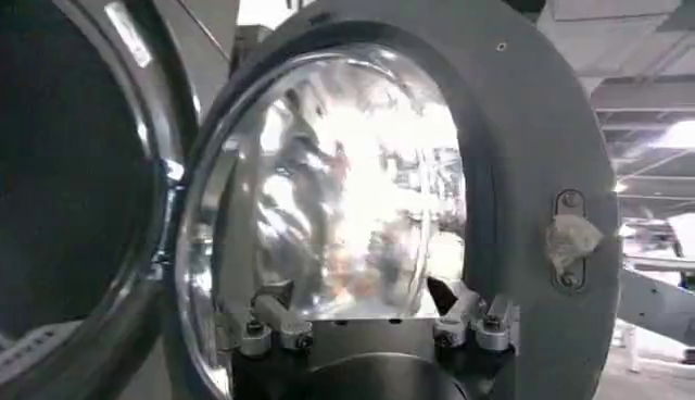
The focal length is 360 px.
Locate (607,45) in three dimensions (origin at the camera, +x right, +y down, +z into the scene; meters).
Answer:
(3.083, -1.897, 4.230)

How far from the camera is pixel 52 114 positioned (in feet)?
1.486

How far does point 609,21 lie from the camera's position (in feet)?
12.532

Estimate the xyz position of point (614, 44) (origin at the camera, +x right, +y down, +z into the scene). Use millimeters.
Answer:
(3137, -1895, 4199)

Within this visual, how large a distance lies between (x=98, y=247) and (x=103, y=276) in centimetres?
4.2

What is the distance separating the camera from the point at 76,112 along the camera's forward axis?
466 mm

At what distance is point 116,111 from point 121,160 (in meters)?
0.069

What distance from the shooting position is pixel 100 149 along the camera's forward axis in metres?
0.496

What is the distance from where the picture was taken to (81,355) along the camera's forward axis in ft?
1.441

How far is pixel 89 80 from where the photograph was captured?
0.457 m

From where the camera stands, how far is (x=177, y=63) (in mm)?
530

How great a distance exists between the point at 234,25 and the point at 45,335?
0.569 m

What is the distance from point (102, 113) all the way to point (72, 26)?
10.6 cm

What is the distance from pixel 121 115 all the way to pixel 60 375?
0.333 m

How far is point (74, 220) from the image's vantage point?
49.4 centimetres

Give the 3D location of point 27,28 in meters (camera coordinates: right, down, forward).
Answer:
(-0.361, -0.198, 0.403)

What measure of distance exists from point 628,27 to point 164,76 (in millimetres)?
5061

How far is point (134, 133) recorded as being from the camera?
0.510 meters
